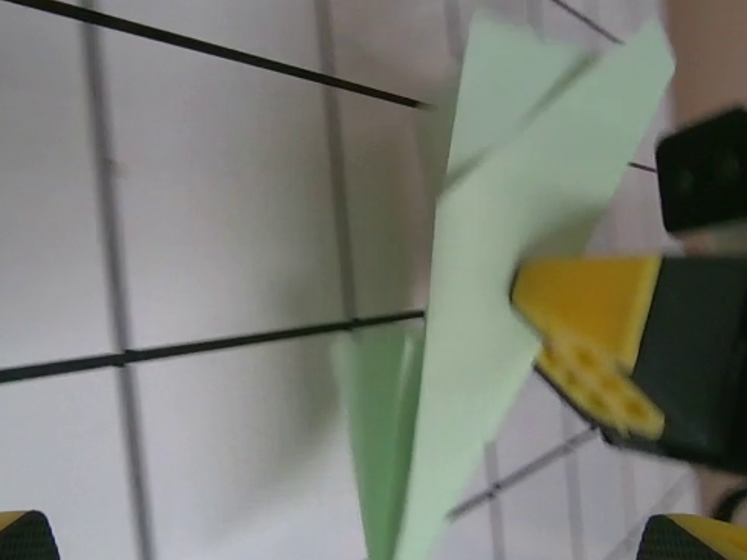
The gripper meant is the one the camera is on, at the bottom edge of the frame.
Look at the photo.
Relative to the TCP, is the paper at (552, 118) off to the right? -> Yes
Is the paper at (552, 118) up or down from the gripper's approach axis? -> Go up.
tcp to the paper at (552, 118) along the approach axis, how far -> It's 0.123 m.
